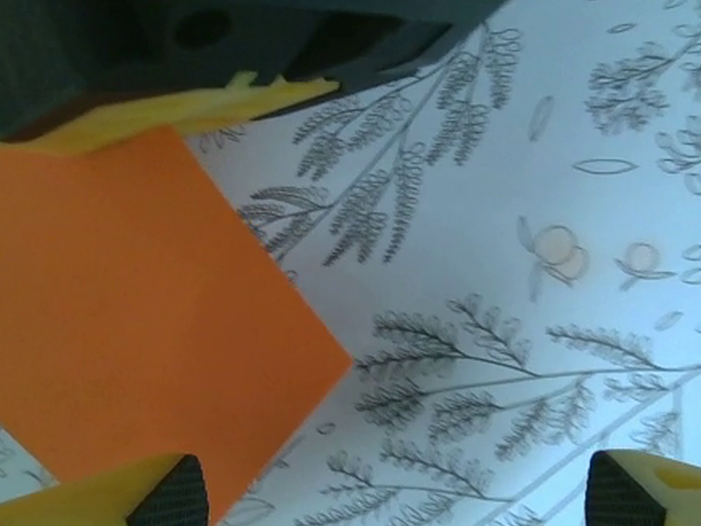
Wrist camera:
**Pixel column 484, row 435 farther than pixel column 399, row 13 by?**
77 millimetres

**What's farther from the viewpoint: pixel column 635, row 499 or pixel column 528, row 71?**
Pixel column 528, row 71

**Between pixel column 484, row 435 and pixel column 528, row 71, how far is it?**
86 millimetres

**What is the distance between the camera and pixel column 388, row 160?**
147 millimetres

